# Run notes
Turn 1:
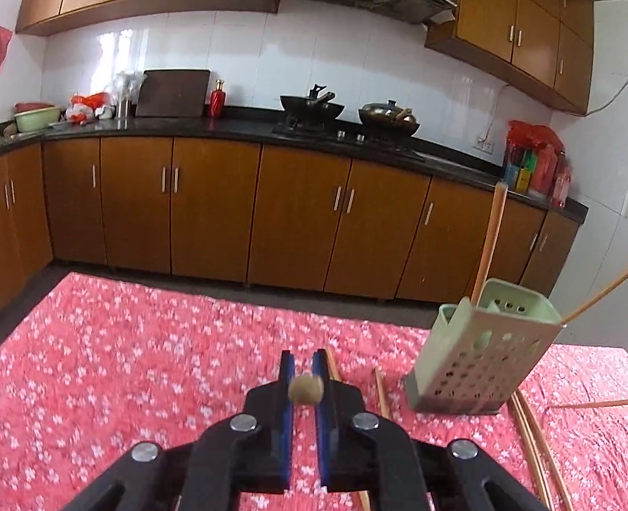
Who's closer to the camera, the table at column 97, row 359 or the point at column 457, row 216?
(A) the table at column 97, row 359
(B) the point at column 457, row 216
A
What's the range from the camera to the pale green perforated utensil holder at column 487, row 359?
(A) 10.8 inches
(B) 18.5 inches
A
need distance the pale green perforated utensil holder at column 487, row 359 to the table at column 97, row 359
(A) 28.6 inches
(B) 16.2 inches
B
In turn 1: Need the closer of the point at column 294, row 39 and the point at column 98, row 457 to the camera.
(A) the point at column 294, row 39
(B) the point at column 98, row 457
B
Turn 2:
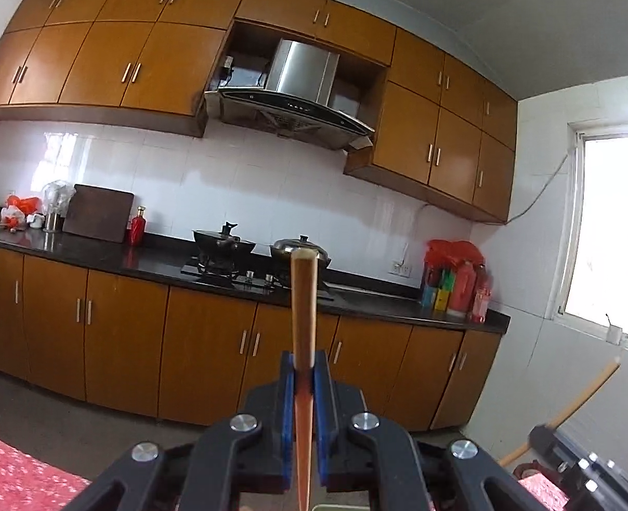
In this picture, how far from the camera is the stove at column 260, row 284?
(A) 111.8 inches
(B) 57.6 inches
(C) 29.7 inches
B
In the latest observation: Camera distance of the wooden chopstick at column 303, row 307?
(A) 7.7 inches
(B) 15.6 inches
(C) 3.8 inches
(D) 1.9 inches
C
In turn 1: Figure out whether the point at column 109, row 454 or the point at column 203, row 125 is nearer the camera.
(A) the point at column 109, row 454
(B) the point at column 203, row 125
A
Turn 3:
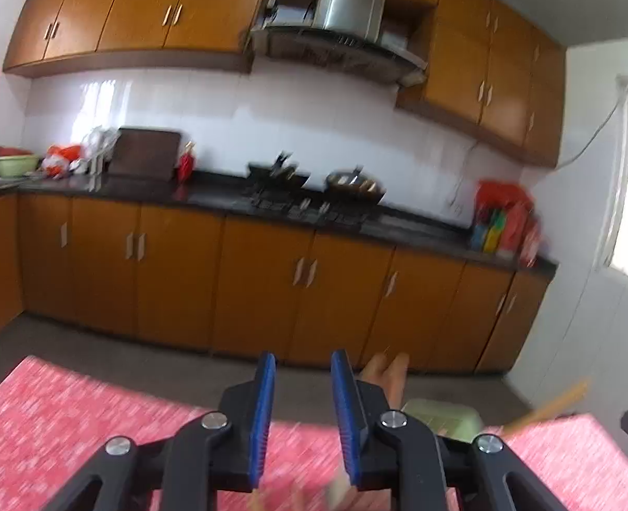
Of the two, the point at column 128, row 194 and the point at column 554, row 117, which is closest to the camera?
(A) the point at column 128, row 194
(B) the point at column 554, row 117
A
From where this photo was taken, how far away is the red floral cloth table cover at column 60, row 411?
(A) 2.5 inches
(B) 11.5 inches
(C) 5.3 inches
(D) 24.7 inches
B
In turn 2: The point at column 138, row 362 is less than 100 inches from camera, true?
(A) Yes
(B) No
A
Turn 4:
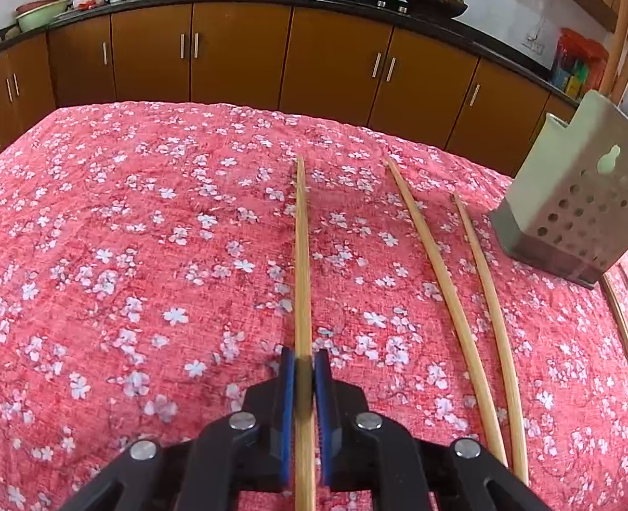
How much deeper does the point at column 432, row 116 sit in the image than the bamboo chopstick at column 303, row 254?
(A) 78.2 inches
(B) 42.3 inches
B
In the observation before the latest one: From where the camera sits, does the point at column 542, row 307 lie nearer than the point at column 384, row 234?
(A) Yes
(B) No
B
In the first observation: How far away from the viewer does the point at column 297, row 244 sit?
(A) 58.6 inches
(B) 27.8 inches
A
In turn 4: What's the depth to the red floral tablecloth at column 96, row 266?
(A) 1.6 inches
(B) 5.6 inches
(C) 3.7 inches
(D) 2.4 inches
B
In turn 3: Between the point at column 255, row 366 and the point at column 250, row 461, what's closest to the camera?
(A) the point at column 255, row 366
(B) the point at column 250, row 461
B
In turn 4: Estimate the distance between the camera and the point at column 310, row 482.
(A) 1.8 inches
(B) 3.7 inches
B
